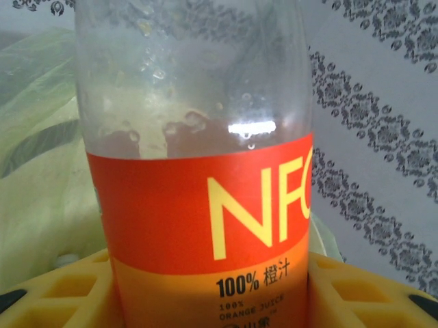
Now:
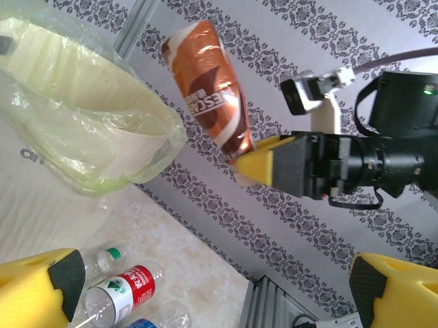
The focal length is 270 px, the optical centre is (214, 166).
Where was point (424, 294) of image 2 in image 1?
on the gripper
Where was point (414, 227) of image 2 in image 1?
out of view
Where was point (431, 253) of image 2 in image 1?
out of view
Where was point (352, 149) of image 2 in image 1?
out of view
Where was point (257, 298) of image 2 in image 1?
out of view
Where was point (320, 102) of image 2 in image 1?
out of view
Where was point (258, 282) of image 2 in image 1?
out of view
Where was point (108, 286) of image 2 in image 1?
out of view
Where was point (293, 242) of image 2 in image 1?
out of view
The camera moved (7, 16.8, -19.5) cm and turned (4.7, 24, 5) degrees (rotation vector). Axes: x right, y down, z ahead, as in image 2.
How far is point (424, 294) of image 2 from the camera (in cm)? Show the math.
In image 1: it moves with the camera, so can't triangulate
Estimated depth ≈ 6.3 cm
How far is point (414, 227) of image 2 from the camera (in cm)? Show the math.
In image 1: out of view, so can't triangulate
Estimated depth ≈ 65.5 cm
